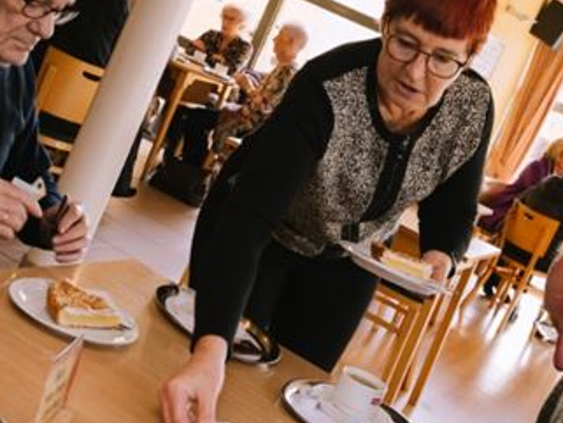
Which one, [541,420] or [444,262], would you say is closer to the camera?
[541,420]

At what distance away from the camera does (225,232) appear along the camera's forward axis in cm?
162

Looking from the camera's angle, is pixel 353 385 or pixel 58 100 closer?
pixel 353 385

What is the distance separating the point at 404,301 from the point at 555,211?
123 inches

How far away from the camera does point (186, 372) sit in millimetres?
1355

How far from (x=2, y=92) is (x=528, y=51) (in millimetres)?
8987

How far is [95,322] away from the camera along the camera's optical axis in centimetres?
154

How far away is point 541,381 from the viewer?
6.00 metres

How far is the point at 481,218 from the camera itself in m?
7.53

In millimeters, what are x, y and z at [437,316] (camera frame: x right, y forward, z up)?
(1084, 6389, -728)

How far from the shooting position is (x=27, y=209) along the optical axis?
1.70 meters

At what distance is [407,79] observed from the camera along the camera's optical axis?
1833 mm

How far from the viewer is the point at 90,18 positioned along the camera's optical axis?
4.27m

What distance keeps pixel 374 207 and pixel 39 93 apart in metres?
2.69

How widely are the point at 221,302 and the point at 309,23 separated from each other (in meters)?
8.31

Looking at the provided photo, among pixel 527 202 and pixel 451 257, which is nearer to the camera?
pixel 451 257

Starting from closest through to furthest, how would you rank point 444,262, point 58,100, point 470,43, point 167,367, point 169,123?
point 167,367 → point 470,43 → point 444,262 → point 58,100 → point 169,123

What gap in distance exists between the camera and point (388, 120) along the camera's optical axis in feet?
6.33

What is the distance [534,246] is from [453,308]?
2.21 m

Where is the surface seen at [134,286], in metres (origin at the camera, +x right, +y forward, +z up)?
(-0.30, 1.87, -0.15)

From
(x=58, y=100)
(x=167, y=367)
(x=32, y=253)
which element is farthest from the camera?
(x=58, y=100)

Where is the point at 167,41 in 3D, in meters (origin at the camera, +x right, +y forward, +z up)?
(-0.48, 3.84, 0.71)

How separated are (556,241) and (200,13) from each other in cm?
476
